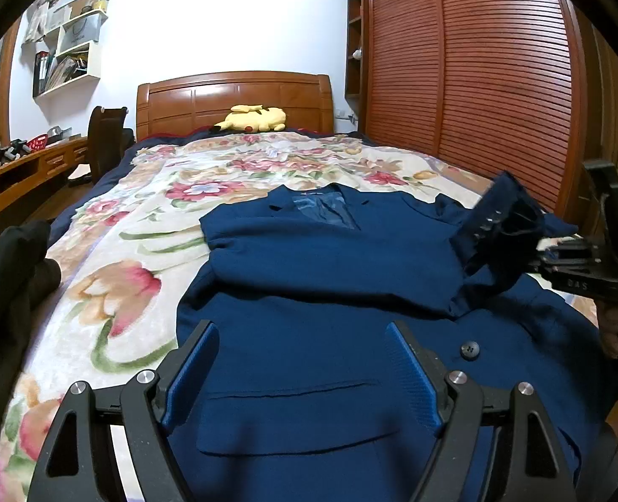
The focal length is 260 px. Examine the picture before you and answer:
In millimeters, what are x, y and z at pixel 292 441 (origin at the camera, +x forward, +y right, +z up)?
(126, -9, -114)

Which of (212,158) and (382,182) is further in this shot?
(212,158)

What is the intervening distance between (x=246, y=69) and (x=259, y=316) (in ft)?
6.46

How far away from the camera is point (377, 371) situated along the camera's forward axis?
0.589 feet

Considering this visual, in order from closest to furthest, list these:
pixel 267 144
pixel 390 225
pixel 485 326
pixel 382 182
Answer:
pixel 485 326 → pixel 390 225 → pixel 382 182 → pixel 267 144

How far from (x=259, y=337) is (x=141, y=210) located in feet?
1.52

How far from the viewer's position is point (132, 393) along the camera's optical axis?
5.8cm

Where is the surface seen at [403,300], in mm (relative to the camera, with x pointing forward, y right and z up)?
(238, 92, -47)

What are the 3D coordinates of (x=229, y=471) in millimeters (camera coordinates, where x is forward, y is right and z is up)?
(103, -44, -125)

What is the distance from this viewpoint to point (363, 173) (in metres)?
0.80

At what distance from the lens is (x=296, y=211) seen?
0.48 m

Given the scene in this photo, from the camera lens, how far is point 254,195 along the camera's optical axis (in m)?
0.58

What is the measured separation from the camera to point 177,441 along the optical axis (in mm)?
111

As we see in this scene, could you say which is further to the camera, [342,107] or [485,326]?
[342,107]

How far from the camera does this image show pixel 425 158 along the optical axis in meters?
0.86

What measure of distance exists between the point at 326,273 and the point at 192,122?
1.72m

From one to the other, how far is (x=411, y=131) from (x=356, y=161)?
1.805ft

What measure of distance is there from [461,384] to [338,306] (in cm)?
18.6

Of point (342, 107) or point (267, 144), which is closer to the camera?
point (267, 144)

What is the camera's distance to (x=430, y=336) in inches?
8.25

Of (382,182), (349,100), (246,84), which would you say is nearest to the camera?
(382,182)

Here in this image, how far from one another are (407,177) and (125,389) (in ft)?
2.88

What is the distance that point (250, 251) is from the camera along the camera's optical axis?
0.30 meters
